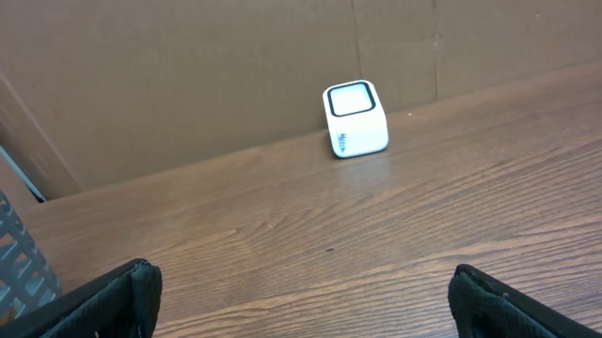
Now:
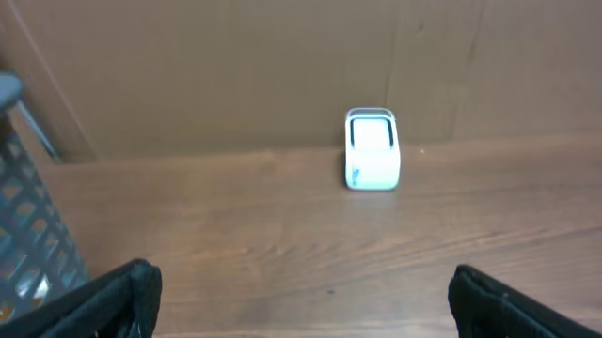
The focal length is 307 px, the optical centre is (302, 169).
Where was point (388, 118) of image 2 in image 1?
[365, 82]
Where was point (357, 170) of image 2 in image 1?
[343, 135]
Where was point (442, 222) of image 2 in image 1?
[443, 165]
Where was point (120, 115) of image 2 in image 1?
[101, 140]
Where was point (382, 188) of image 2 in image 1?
[373, 150]
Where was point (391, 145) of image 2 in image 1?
[373, 105]
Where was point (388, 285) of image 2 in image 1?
[393, 231]
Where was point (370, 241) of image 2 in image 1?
[367, 197]
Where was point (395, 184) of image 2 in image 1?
[386, 142]
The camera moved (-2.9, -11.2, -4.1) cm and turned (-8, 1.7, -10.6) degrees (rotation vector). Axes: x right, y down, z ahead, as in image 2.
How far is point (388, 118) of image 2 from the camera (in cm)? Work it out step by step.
In image 1: (365, 82)
Lens distortion: small
Corrected for the turn = (365, 82) rotated by (8, -1.7, 10.6) degrees = (378, 48)
Shift in y = 48 - 118 = -70 px
Pixels from centre = 48 - 169 = -121 px
Depth = (focal length × move down - pixels from centre × move ahead) / shift = (307 × (-11.2) - (-121) × (-4.1)) / (-70) = (-3438.4 - 496.1) / (-70) = -3934.5 / (-70) = 56.2 cm
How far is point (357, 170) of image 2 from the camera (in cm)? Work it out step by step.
In image 1: (343, 135)
Lens distortion: small
Corrected for the turn = (343, 135) rotated by (8, -1.7, 10.6) degrees = (344, 99)
Shift in y = 99 - 170 = -71 px
Pixels from centre = 99 - 169 = -70 px
Depth = (focal length × move down - pixels from centre × move ahead) / shift = (307 × (-11.2) - (-70) × (-4.1)) / (-71) = (-3438.4 - 287) / (-71) = -3725.4 / (-71) = 52.5 cm
